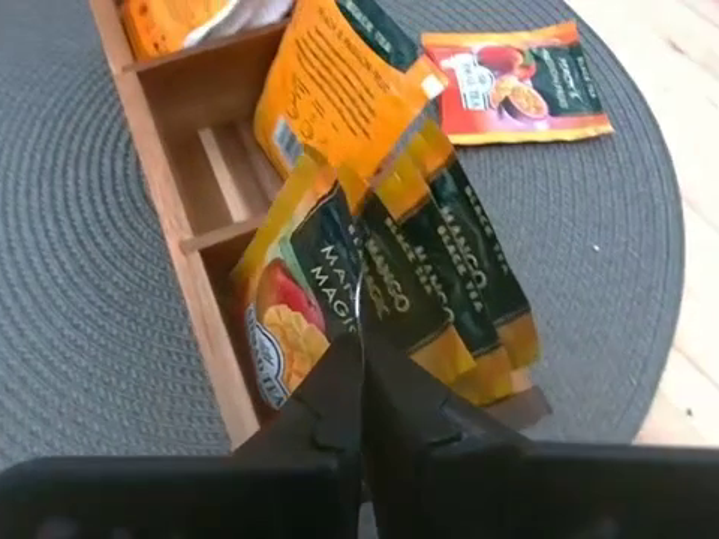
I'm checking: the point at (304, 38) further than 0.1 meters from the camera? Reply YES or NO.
YES.
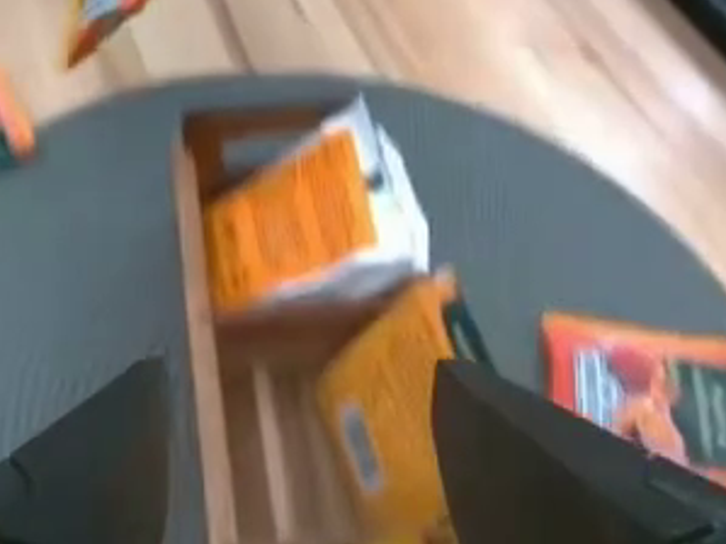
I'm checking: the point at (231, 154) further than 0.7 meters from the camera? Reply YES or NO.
NO.
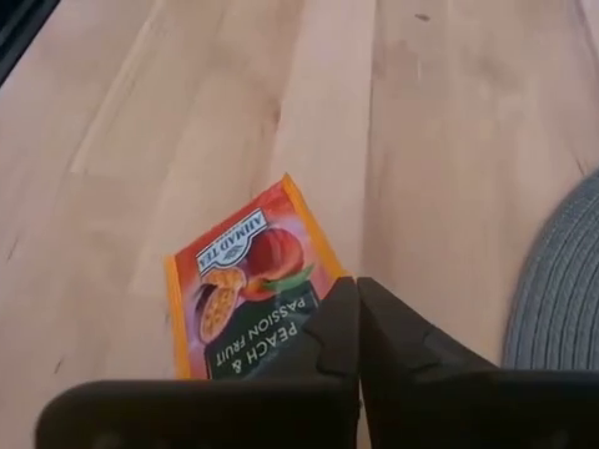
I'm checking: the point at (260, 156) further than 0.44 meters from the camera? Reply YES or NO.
NO.
